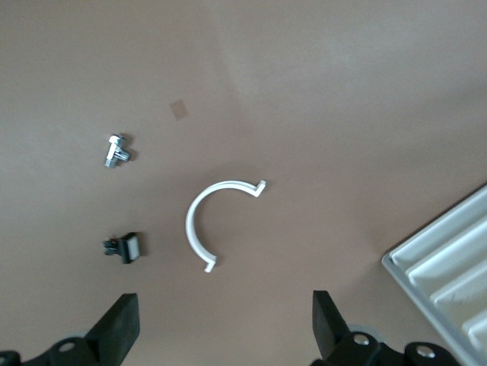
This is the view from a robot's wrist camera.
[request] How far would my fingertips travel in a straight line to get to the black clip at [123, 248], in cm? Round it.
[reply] 42 centimeters
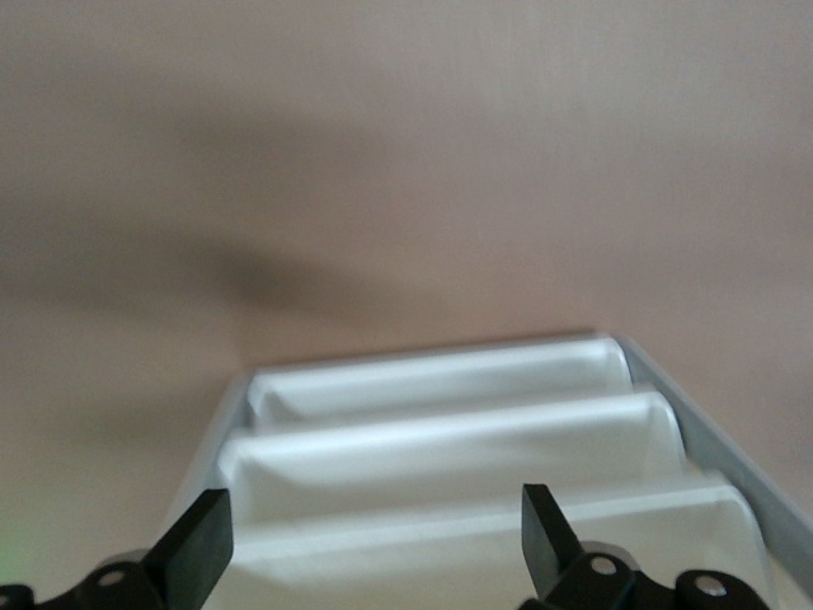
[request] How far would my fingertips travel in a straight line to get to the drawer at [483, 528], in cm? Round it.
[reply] 8 centimeters
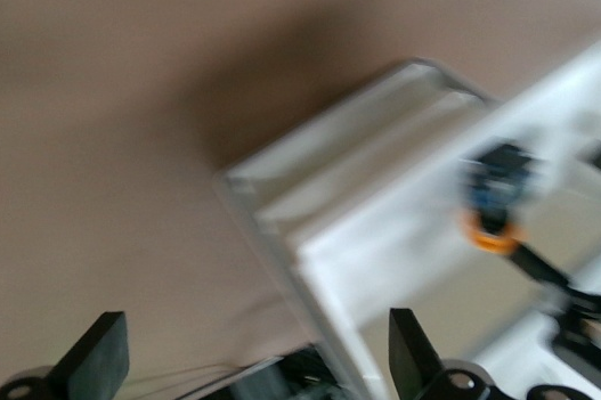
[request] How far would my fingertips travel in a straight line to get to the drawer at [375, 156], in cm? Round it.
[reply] 30 centimeters
